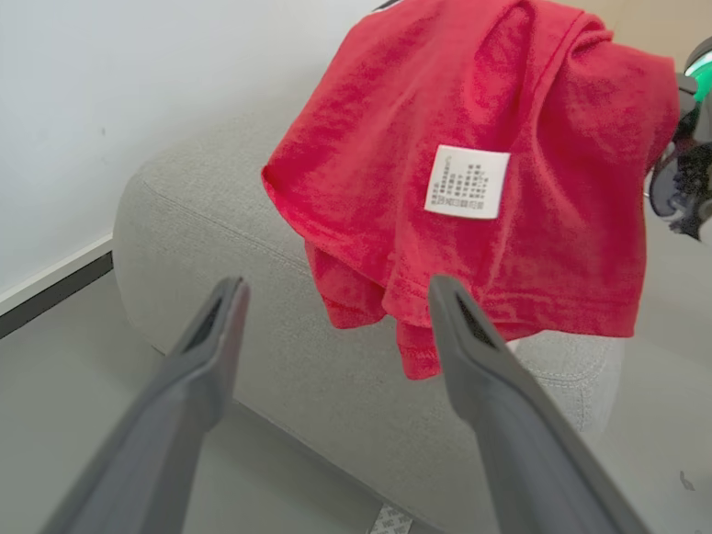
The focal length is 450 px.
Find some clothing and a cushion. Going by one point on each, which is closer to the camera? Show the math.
Clothing: pixel (474, 132), depth ~ 18.1 cm
Cushion: pixel (217, 215), depth ~ 45.7 cm
Compare the depths: 18.1 < 45.7
Answer: clothing
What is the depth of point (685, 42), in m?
1.220
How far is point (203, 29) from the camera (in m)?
0.778
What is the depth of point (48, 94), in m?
0.598
